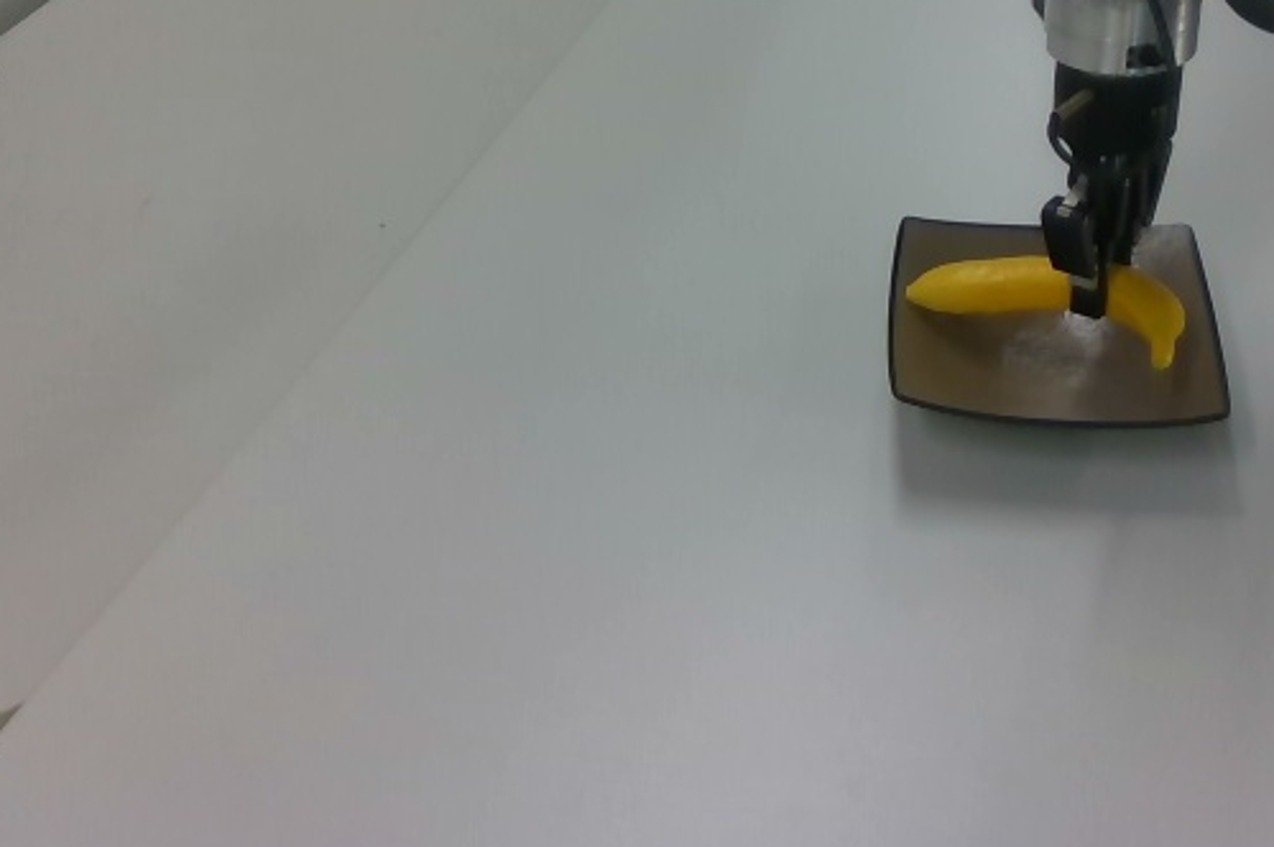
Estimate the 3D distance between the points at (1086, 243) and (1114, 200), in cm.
3.6
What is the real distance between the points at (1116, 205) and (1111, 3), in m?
0.141
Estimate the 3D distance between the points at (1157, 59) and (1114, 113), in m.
0.047
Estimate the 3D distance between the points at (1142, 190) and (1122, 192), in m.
0.036
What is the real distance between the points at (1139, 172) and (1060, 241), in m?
0.073
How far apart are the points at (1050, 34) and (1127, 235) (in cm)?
16.1
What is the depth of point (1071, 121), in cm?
95.2
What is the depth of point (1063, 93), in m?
0.951
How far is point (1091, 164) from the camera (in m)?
0.953
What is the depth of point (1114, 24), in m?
0.898
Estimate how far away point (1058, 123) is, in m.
0.966
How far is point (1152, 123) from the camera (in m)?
0.936
